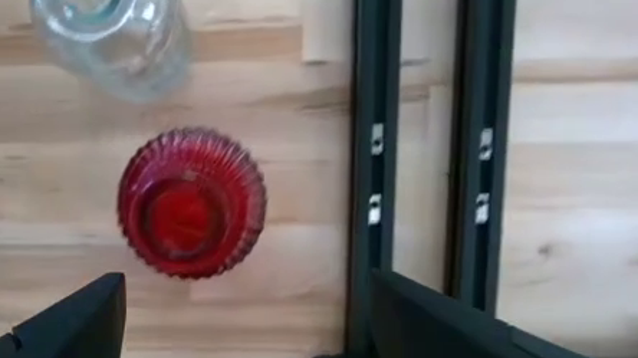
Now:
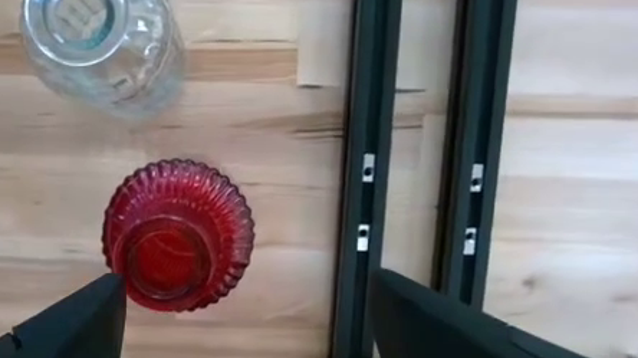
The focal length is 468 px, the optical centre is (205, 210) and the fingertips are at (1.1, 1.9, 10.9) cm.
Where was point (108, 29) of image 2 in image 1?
[116, 4]
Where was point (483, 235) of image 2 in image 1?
[495, 203]
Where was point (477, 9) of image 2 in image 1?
out of view
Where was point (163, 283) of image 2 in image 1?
[178, 244]
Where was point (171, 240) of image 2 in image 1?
[185, 200]
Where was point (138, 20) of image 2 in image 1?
out of view
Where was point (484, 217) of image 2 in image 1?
[496, 185]
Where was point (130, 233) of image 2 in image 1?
[144, 194]
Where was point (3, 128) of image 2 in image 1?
[17, 118]
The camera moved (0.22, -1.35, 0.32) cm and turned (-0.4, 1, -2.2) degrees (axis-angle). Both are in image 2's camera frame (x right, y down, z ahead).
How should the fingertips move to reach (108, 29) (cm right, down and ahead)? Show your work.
Match in image 1: (116, 4)
Lens distortion: small
Without the rotation = (116, 4) rotated by (0.4, -1, 2.2) degrees = (115, -4)
Shift in y = -4 - 29 = -33 px
Pixels from centre = -4 - 210 = -214 px
Depth = (focal length * move down - pixels from centre * move ahead) / shift = (468 * (-1.35) - (-214) * 0.32) / (-33) = (-631.8 - (-68.48)) / (-33) = -563.32 / (-33) = 17.1 cm
Right of the camera = (x - centre x) * depth / focal length = (108 - 205) * 17.1 / 468 = -3.5 cm
Down from the camera = (y - centre y) * depth / focal length = (29 - 210) * 17.1 / 468 = -6.6 cm
Offset = (right, down, depth) - fingertips = (-3.5, -6.6, 17.1) - (1.1, 1.9, 10.9) = (-4.6, -8.5, 6.2) cm
Between the fingers? no
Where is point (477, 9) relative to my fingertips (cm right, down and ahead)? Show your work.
Match in image 1: out of view, so can't triangulate
Depth ~ 22.8 cm
Right of the camera ~ 13.4 cm
Down from the camera ~ -9.9 cm
Offset = (right, down, depth) - fingertips = (13.4, -9.9, 22.8) - (1.1, 1.9, 10.9) = (12.3, -11.8, 11.9) cm
Between the fingers? no
